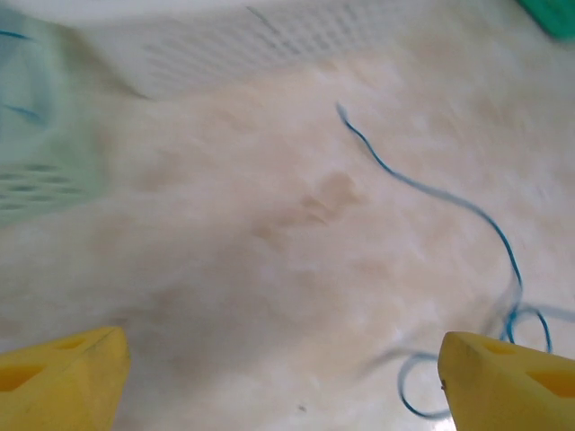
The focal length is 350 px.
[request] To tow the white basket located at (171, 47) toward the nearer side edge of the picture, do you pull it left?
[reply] yes
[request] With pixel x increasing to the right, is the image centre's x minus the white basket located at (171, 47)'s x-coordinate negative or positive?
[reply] positive
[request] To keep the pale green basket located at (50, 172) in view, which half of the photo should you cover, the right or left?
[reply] right
